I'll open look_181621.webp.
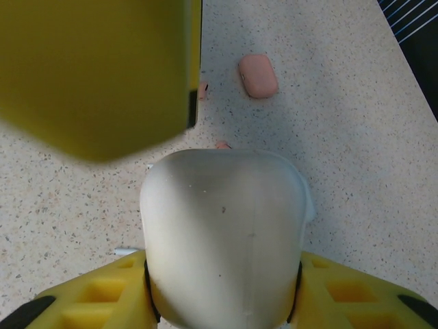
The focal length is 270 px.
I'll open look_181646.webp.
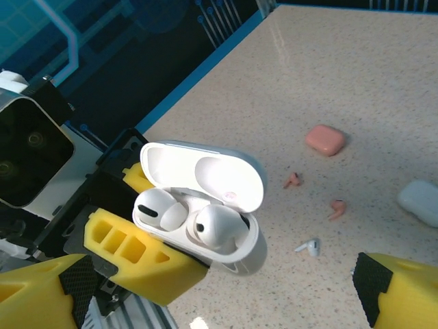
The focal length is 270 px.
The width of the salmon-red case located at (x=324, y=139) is 5.6 cm.
